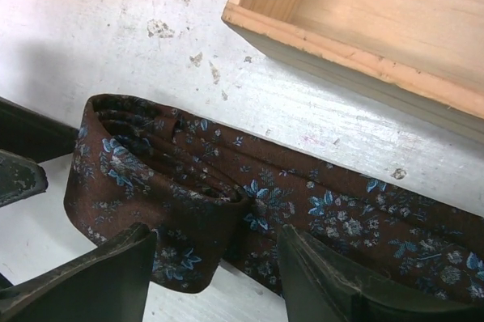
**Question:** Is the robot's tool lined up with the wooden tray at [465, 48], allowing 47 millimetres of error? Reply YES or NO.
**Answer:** NO.

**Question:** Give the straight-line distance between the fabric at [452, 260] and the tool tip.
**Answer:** 91 millimetres.

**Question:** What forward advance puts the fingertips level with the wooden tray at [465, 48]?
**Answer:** 47 millimetres.

